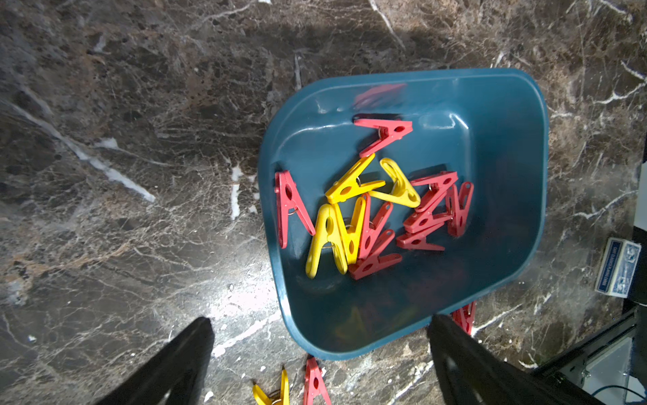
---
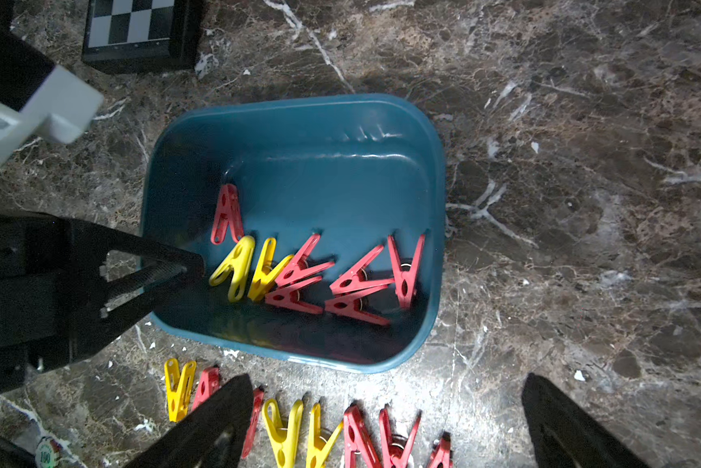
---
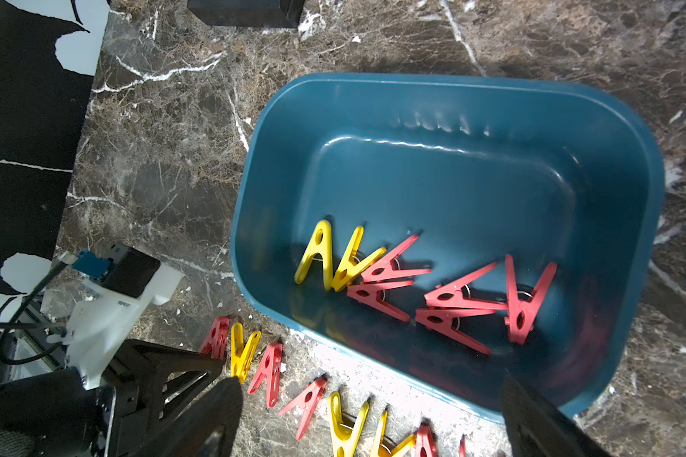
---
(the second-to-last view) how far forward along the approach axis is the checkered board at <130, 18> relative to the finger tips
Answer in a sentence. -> The checkered board at <130, 18> lies ahead of the gripper tips, along the gripper axis, by 0.301 m.
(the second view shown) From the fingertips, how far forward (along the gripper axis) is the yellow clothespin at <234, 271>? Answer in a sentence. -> Along the gripper's pointing direction, the yellow clothespin at <234, 271> lies ahead of the fingertips by 0.151 m.
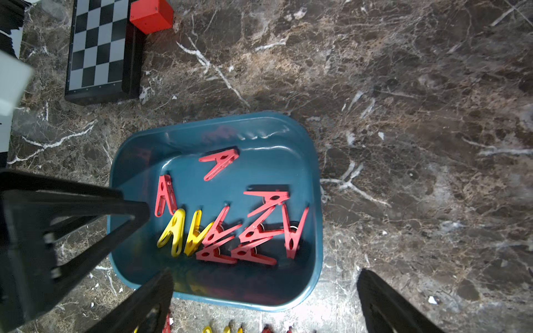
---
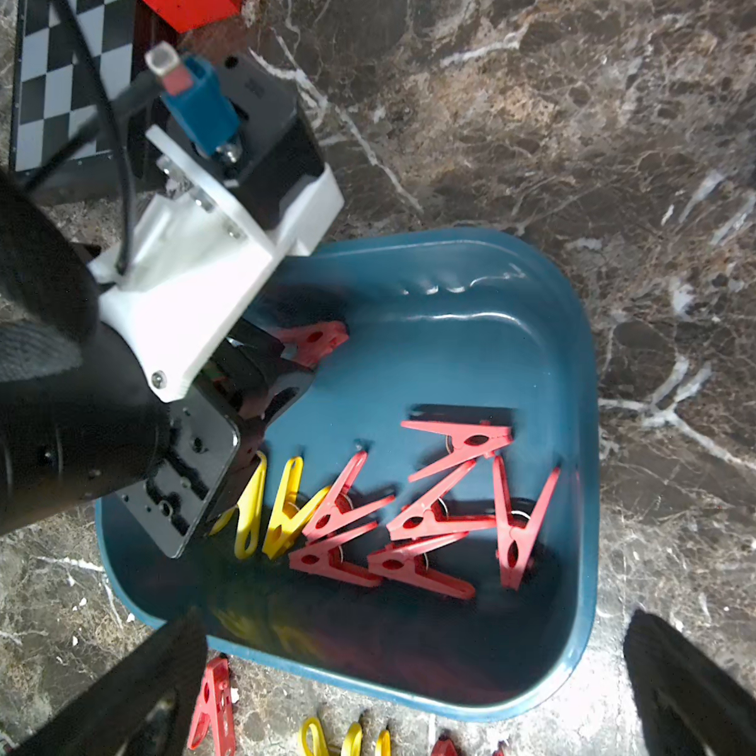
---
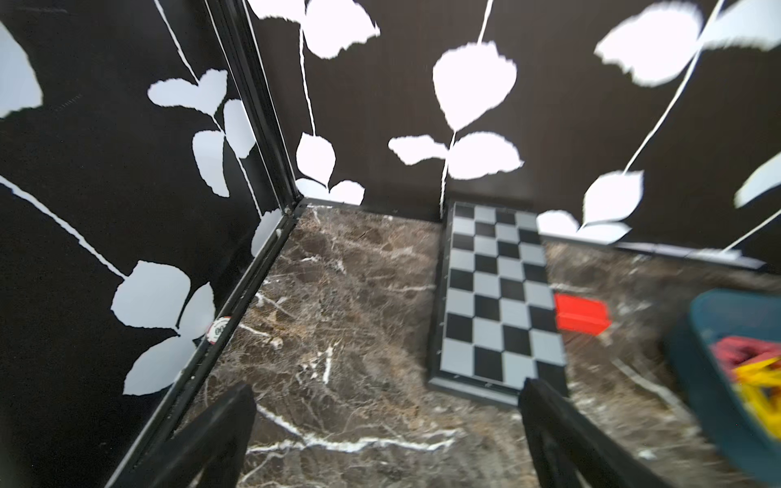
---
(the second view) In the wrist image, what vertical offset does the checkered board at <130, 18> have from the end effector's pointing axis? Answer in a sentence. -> In the end effector frame, the vertical misalignment between the approach axis and the checkered board at <130, 18> is 0.149 m up.
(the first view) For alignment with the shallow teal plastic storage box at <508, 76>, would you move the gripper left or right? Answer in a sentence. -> In the photo, the shallow teal plastic storage box at <508, 76> is found to the right of the gripper.
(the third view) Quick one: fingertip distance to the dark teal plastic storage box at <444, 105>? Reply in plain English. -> Straight-line range from the fingertips to the dark teal plastic storage box at <444, 105>: 0.157 m.
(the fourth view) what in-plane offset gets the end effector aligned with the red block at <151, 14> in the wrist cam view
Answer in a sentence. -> To line the gripper up with the red block at <151, 14>, it should move 0.173 m left and 0.160 m up.
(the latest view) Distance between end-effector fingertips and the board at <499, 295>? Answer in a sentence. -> Distance from the claw tips to the board at <499, 295> is estimated at 0.288 m.
